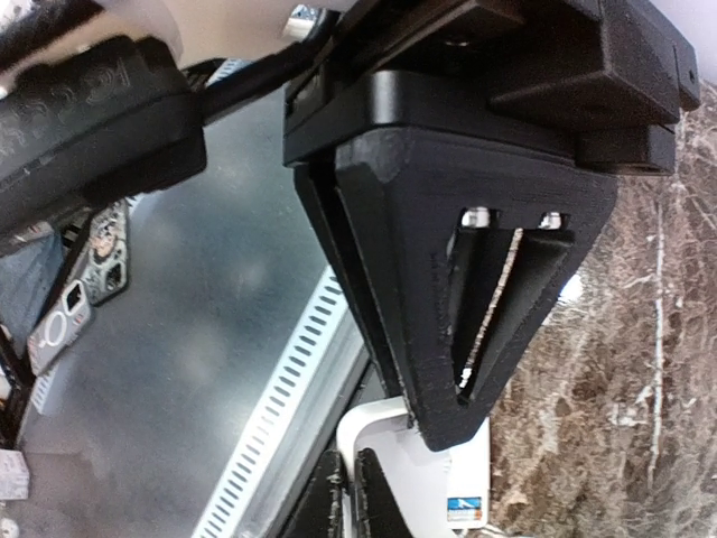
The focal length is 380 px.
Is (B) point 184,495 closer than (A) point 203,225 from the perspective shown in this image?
Yes

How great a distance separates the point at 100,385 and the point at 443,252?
20.11 inches

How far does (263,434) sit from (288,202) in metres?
0.250

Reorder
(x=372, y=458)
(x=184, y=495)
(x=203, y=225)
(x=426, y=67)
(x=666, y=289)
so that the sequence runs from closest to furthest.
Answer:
(x=426, y=67)
(x=372, y=458)
(x=666, y=289)
(x=184, y=495)
(x=203, y=225)

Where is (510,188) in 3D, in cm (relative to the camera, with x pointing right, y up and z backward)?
(2.8, 1.4, -6.2)

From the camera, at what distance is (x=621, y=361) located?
27.4 centimetres

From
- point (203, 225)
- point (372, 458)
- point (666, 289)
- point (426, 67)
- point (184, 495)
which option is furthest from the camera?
point (203, 225)

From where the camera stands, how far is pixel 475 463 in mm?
268

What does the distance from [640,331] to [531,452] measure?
0.487ft

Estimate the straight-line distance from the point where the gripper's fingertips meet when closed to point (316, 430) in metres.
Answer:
0.253

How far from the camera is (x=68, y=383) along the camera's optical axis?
1.413ft

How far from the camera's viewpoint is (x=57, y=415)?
41.9 cm

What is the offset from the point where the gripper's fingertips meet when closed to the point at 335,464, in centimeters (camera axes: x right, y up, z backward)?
(-0.3, 0.7, 1.2)

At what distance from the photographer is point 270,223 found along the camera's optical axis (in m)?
0.421

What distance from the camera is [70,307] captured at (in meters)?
0.462

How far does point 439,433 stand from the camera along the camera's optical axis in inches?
3.53

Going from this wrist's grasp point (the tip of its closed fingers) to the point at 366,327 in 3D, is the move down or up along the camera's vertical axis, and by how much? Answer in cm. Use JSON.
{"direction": "up", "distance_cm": 3.7}

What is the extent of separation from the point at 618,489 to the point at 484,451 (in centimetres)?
13.5

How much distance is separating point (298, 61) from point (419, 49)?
0.030 metres

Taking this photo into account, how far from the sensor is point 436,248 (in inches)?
2.44

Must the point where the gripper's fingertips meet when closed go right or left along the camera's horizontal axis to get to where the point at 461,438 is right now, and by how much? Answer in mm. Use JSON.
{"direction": "right", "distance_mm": 30}

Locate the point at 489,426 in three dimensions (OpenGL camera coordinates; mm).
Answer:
(119, -132, -290)

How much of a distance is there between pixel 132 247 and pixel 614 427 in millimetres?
597

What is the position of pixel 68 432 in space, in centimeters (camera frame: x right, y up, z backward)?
(-38.9, -22.6, -40.4)

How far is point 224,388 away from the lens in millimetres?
365

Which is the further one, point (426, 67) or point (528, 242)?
point (528, 242)

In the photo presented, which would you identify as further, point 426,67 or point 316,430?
point 316,430
